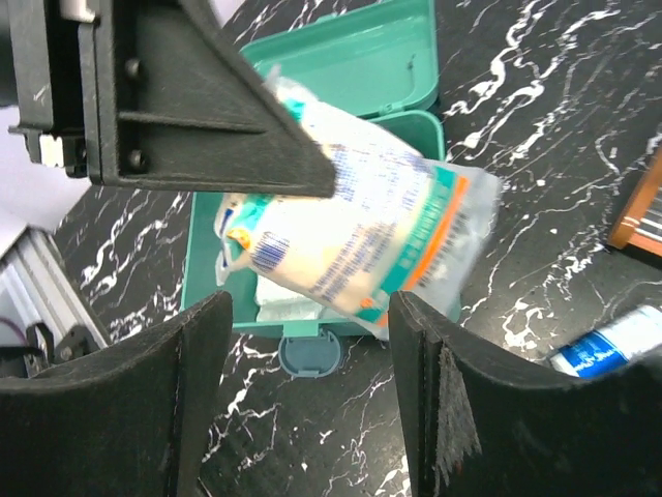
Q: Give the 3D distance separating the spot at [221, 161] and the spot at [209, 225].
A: about 23 centimeters
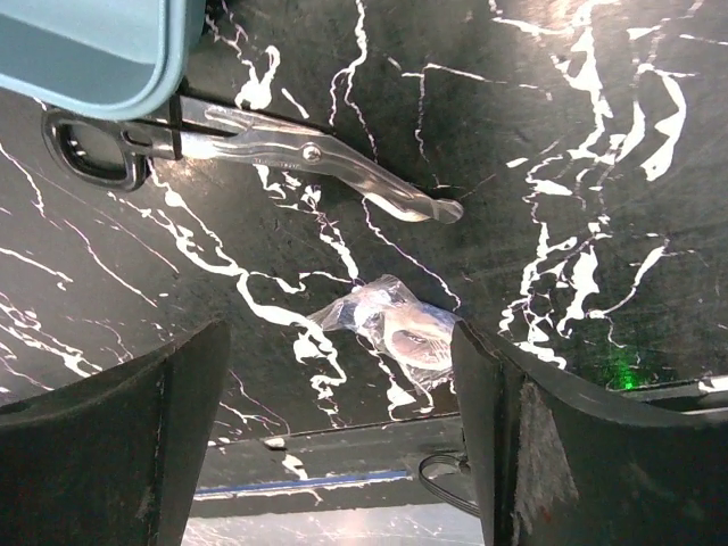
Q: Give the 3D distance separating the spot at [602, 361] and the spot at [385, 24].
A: about 18 centimeters
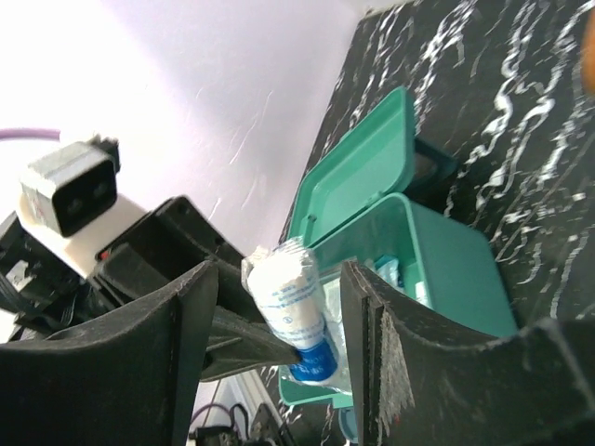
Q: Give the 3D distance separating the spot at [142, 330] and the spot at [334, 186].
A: about 45 centimeters
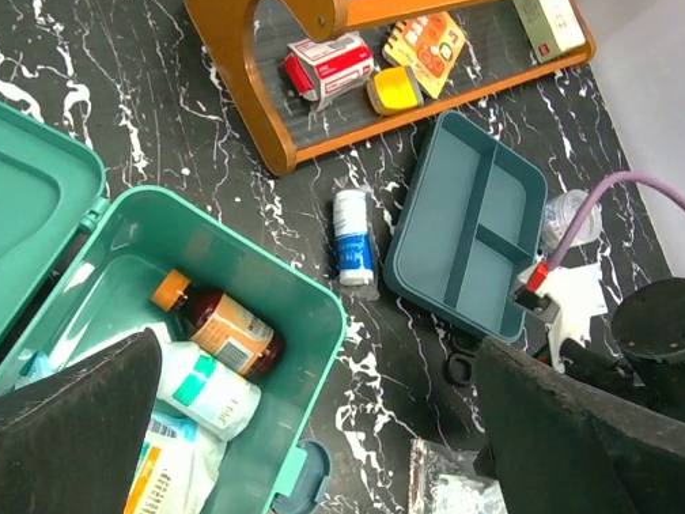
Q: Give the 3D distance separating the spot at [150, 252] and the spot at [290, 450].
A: about 19 centimeters
